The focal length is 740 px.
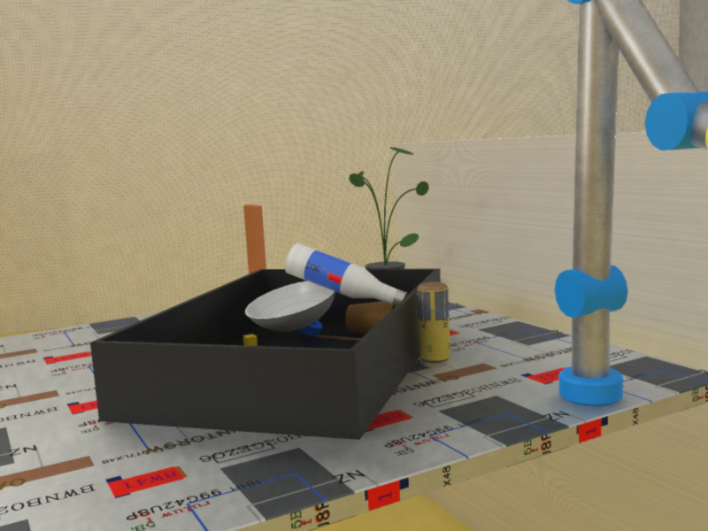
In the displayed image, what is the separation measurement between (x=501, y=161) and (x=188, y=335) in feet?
2.675

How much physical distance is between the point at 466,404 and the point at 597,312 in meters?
0.227

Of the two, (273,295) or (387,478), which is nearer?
(387,478)

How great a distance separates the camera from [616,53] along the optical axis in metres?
0.973

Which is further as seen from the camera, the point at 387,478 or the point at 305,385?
the point at 305,385

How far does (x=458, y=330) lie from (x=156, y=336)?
60.1 cm

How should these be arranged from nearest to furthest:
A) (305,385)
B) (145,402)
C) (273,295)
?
(305,385) → (145,402) → (273,295)

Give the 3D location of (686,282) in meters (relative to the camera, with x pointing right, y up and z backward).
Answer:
(0.581, -0.030, -1.298)

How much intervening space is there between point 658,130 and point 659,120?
1.2 centimetres

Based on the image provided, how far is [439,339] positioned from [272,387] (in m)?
0.382

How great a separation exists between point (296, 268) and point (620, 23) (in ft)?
2.310

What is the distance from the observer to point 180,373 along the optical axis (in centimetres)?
103.5

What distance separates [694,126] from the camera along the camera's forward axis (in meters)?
0.850

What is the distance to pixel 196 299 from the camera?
134.7 centimetres

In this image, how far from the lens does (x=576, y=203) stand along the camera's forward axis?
102.7 cm

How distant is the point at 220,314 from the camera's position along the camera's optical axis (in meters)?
1.435

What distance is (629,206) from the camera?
1385 mm

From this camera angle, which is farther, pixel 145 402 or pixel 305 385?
pixel 145 402

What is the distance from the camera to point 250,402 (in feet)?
3.312

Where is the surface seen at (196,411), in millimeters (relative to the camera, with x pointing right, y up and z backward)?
(-221, -205, -1038)

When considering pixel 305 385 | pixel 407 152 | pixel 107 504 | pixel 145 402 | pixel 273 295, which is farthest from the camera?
pixel 407 152

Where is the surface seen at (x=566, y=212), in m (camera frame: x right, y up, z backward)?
(0.439, 0.108, -1.528)

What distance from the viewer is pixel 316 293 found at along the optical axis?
1.479m
